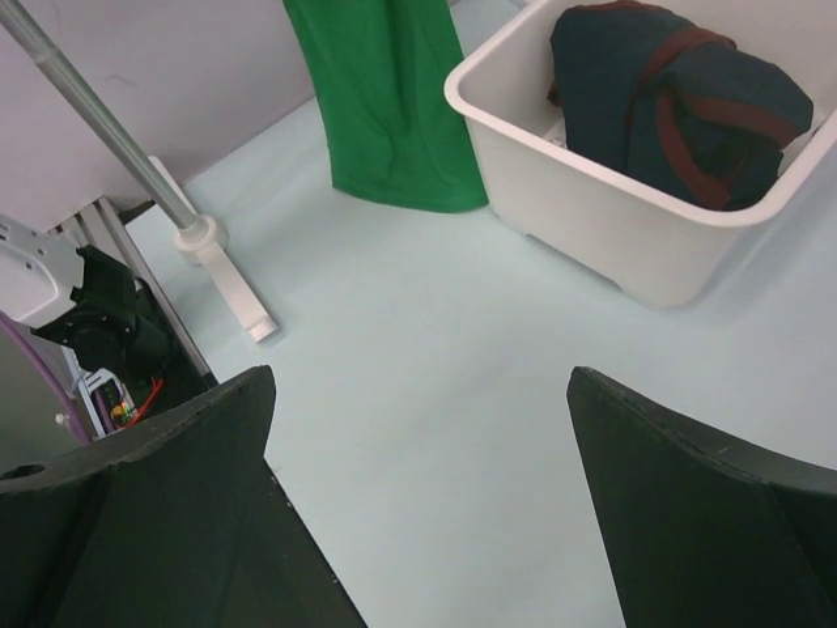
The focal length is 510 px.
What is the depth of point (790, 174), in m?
0.326
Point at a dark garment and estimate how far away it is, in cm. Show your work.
Position in the image: (675, 110)
Endpoints: (552, 49), (781, 155)
Span in pixels = √((781 − 552)² + (155 − 49)²) = 252 px
Real span ≈ 22.3 cm
Depth = focal length × real span / span in pixels = 510 × 22.3 / 252 = 45.1 cm
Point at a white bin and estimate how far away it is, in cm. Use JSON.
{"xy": [661, 245], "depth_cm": 38.4}
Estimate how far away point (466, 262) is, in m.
0.550
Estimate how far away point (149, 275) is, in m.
0.628
